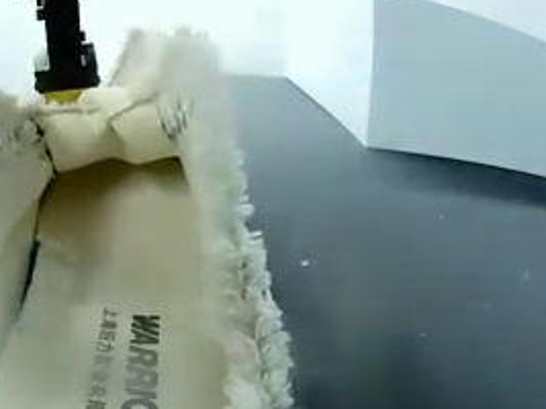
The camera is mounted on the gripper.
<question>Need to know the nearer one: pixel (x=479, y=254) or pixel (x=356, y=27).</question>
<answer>Pixel (x=479, y=254).</answer>
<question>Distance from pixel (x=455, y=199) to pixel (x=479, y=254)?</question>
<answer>About 8 centimetres.</answer>
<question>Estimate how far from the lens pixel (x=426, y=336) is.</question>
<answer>About 17 centimetres.</answer>
